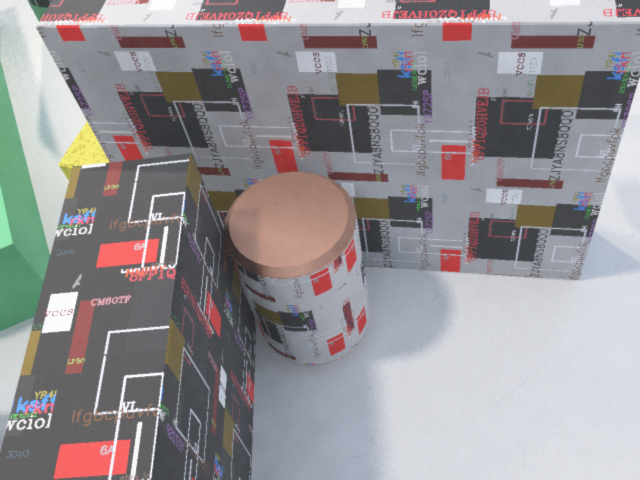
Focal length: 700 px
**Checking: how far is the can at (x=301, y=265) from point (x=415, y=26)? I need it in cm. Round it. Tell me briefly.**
I get 13 cm.

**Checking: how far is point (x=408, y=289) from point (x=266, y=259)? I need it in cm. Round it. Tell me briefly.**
I get 14 cm.

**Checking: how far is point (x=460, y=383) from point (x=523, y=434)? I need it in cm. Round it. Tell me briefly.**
I get 5 cm.

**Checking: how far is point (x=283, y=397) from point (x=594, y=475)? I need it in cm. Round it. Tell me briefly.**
I get 19 cm.

